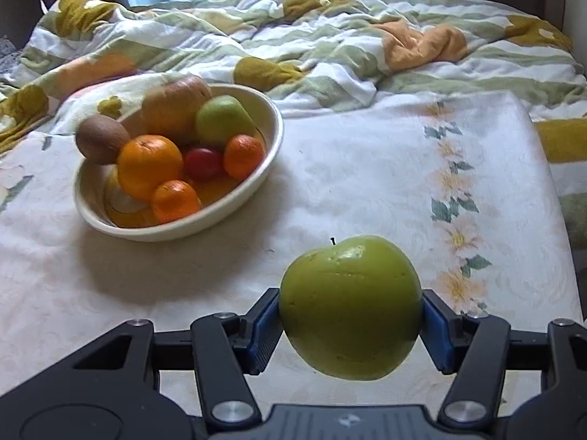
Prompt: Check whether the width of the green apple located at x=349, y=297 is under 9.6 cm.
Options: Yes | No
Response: Yes

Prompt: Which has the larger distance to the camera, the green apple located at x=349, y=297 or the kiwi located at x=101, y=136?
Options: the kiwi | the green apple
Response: the kiwi

